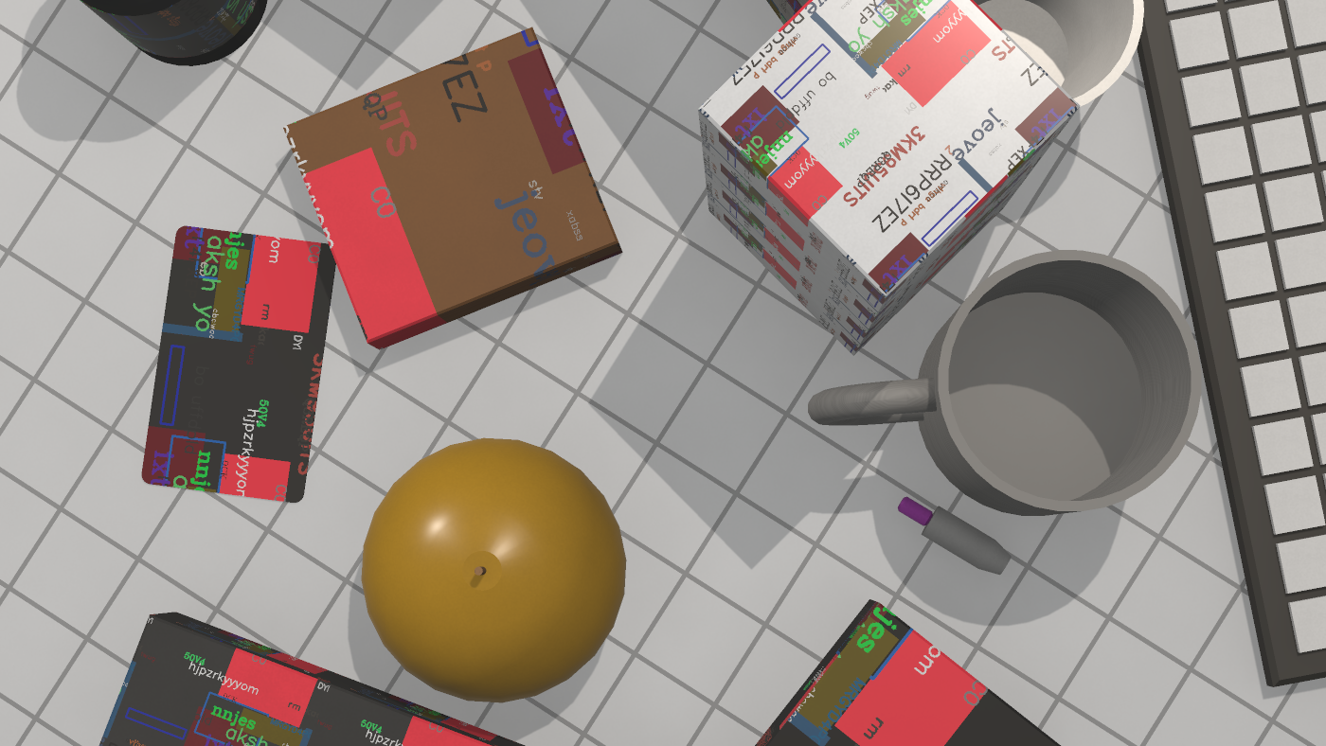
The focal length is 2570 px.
If I'm looking through this camera, how far away is the box at 452,189? Answer in a sentence. -> The box at 452,189 lies at roughly 81.9cm from the camera.
How far is the plug at 958,537 from me, looking through this camera? Answer in a sentence. -> The distance between the lens and the plug at 958,537 is 82.4cm.
Estimate the camera's range to the mug at 1047,387. Answer in a sentence. -> From where the picture was taken, the mug at 1047,387 is about 83.4cm away.
hey which is further back, pixel 899,293 or pixel 1222,648
Answer in a sentence. -> For pixel 899,293 versus pixel 1222,648, the deeper object is pixel 1222,648.
Could you estimate how far pixel 188,628 is from the camera? Answer in a sentence. -> The distance from the camera to pixel 188,628 is 80.7cm.
How far is pixel 1050,335 from where the picture was taken? Answer in a sentence. -> Pixel 1050,335 appears at a camera distance of 83.5cm.
Quick one: depth of pixel 1174,328? Answer in a sentence. -> Pixel 1174,328 has a depth from the camera of 74.6cm.
depth of pixel 796,743
Answer in a sentence. -> Along the camera's viewing axis, pixel 796,743 is 76.9cm out.
